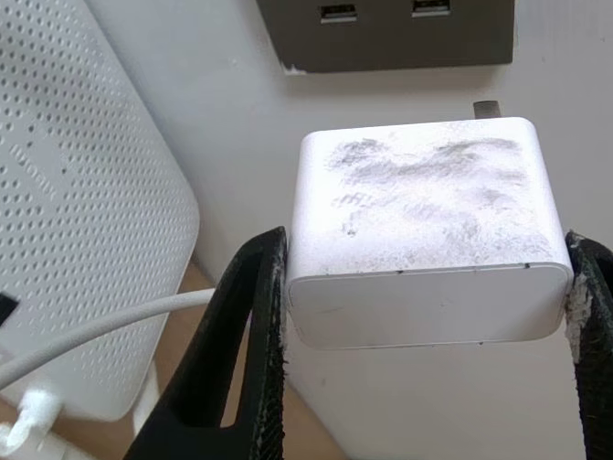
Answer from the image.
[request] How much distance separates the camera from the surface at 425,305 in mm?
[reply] 125 millimeters.
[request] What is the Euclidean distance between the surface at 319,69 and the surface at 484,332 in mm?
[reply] 122 millimeters.
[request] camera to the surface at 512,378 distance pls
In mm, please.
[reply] 438 millimeters.
